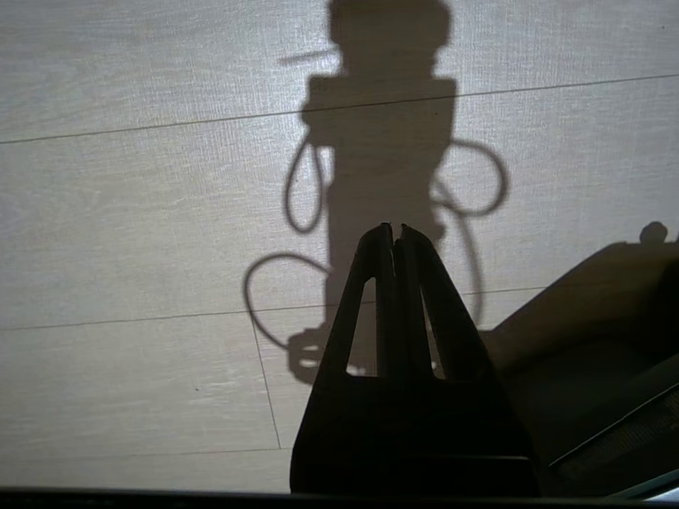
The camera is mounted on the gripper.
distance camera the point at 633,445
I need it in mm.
281 millimeters
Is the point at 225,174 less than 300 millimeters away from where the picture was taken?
no
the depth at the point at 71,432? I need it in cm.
58.8 centimeters
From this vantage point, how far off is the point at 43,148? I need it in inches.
17.3 inches
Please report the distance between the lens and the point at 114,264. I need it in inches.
19.0 inches
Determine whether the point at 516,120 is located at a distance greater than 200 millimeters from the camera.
yes
